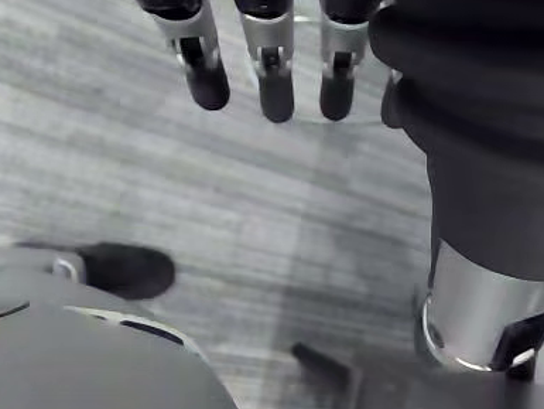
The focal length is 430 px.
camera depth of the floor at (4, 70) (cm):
54
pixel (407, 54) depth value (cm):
6
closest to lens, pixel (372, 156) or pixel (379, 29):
pixel (379, 29)
